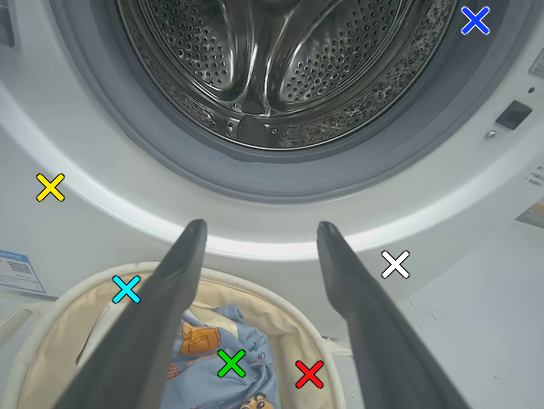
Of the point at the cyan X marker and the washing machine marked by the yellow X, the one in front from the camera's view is the washing machine marked by the yellow X.
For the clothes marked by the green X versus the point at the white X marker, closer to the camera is the clothes marked by the green X.
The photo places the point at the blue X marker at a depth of 20 centimetres.
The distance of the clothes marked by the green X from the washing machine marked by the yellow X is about 24 centimetres.
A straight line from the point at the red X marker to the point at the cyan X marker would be 24 centimetres long.
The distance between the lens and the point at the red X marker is 33 centimetres.
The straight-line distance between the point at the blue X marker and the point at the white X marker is 27 centimetres.
